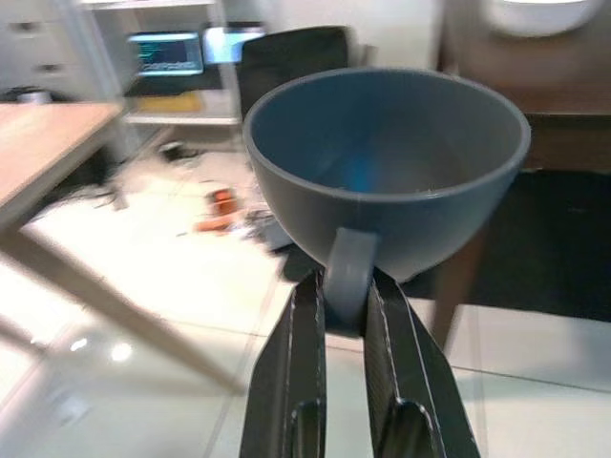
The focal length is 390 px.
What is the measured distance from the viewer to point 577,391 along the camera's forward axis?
0.84m

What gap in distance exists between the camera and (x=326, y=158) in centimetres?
17.3

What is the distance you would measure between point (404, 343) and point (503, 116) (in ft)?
0.30

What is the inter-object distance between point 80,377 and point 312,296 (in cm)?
115.3

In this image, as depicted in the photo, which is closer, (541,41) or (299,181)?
(299,181)

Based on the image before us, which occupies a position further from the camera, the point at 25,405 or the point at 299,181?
the point at 25,405

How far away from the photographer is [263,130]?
0.14 meters

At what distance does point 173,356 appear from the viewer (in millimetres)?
711

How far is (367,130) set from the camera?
0.17 meters

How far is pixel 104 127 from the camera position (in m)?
0.48

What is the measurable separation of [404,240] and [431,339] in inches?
1.26

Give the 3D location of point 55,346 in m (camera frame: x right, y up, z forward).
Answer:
(-0.714, -0.337, 1.082)

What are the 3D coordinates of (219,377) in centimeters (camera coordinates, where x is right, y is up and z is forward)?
(-19.4, -32.0, 82.4)

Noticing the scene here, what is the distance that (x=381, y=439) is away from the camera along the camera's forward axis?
7.2cm

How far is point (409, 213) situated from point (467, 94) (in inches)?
2.88

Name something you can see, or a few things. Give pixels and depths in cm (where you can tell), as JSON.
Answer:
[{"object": "cup", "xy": [382, 172], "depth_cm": 17.9}, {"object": "dark chair", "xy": [291, 68]}]

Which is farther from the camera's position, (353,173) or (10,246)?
(10,246)

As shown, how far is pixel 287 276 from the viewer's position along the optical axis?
3.741ft
